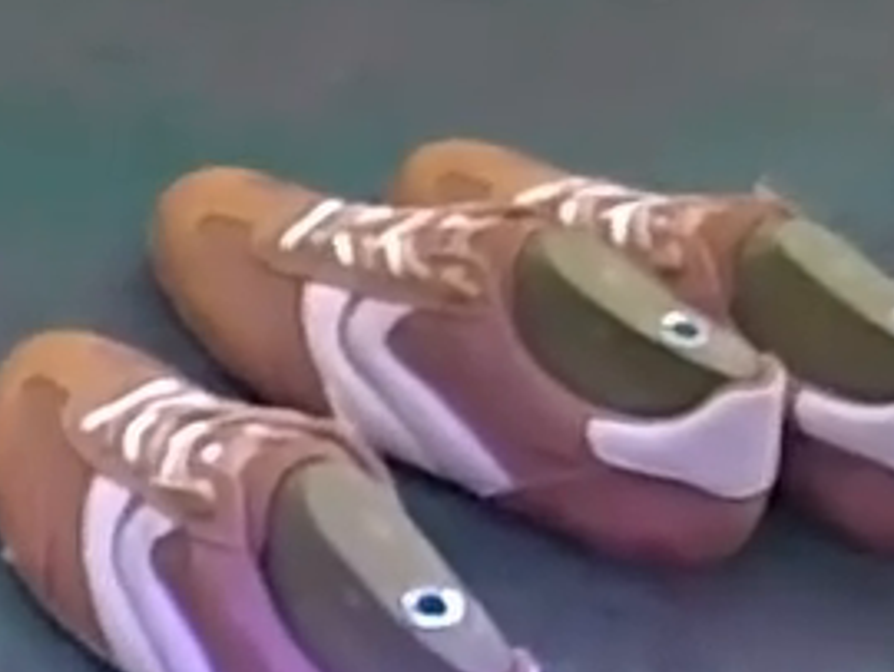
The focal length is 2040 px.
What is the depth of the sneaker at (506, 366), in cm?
77.9
